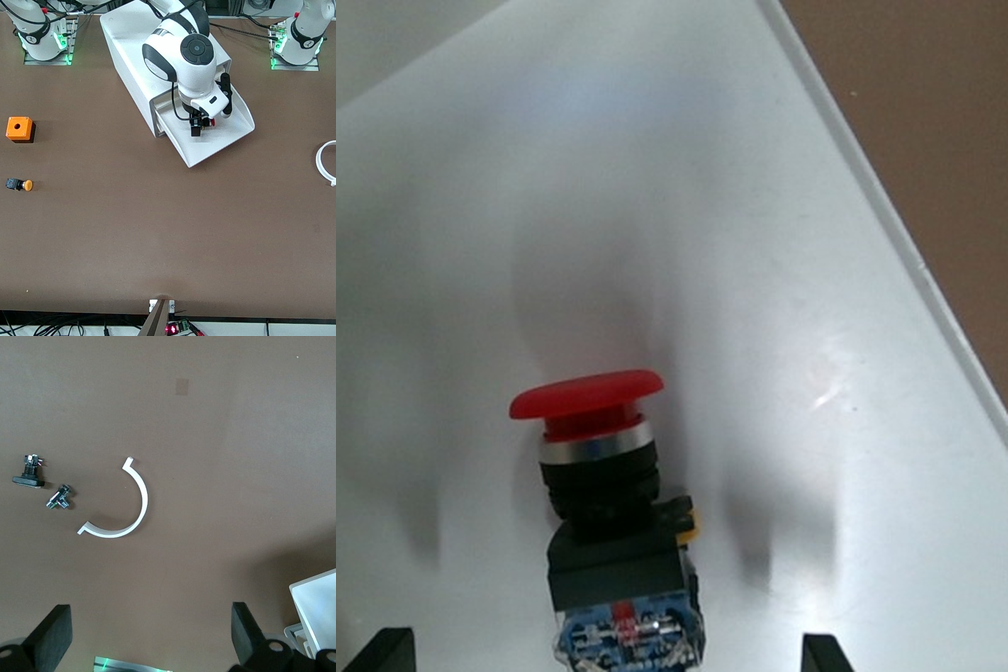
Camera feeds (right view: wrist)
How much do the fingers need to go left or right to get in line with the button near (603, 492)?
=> left by 0.2 cm
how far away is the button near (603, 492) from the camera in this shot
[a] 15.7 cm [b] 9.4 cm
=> [a]
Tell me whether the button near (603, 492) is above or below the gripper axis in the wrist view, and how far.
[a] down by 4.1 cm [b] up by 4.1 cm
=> [b]
